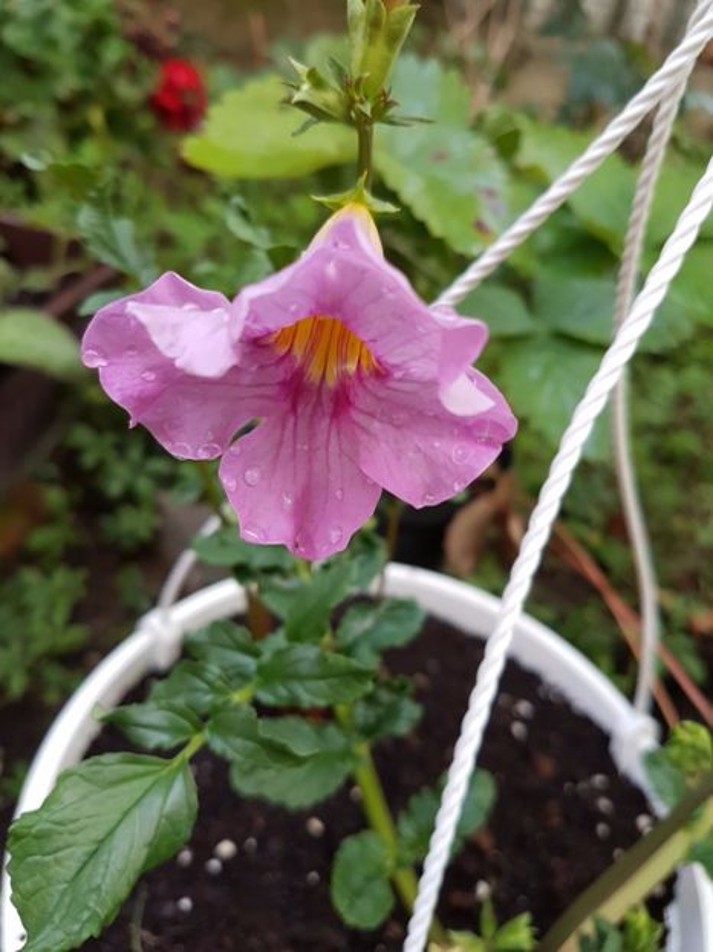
### Range to the pink flower at <309, 389> (millimeters)? Leave out the unit.
266

### How wide is the pink flower at <309, 389>, so I know how far to open the claw (millimeters)? Leave out the unit.
76

### The flower petal at <159, 372>: how wide (millimeters)? Leave out the unit.
31

### Of the green leaf at <442, 158> and the flower petal at <159, 372>, which has the smaller depth?
flower petal

